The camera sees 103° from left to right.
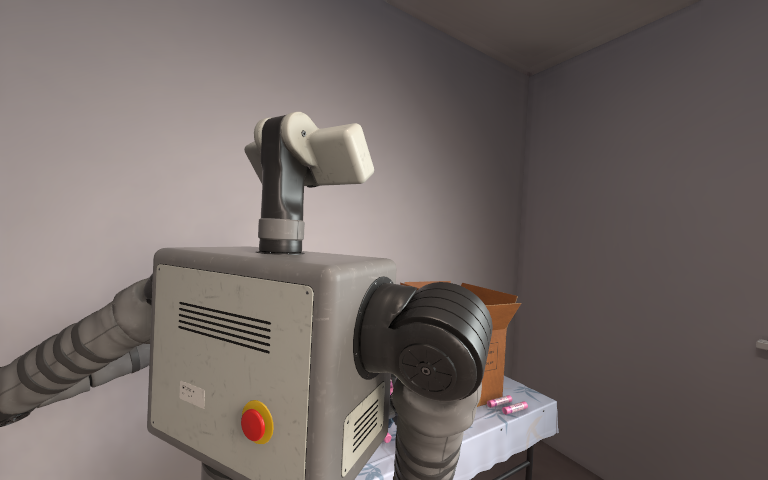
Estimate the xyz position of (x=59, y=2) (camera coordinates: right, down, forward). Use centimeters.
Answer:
(-103.7, -75.9, 97.9)

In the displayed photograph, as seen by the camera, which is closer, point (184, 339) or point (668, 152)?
point (184, 339)

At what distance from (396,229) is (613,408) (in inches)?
62.57

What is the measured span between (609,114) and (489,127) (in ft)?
2.188

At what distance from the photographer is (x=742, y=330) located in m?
1.334

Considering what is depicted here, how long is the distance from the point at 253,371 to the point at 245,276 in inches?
4.25

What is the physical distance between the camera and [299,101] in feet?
4.549

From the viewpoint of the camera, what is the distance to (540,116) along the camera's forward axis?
2161 mm

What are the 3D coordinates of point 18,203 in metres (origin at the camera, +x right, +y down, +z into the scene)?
(-1.134, -0.113, 0.950)

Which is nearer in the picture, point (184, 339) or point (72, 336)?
point (184, 339)

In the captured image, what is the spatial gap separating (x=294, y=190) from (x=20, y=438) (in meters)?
1.350

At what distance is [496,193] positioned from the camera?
211.2 cm

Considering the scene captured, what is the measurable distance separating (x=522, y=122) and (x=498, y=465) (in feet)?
7.412

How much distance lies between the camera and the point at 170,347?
0.413 m

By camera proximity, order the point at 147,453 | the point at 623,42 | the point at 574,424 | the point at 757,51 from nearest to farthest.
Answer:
the point at 147,453
the point at 757,51
the point at 623,42
the point at 574,424

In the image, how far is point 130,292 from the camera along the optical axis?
1.729 feet

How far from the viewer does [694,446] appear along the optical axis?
1.448m

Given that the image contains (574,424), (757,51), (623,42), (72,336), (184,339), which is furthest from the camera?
(574,424)

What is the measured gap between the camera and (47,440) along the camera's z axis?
1.006 m

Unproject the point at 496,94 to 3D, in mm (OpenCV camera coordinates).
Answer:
(761, -984, 2070)

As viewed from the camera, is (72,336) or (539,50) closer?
(72,336)

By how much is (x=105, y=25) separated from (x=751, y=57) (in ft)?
8.431

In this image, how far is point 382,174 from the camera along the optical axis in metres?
1.630
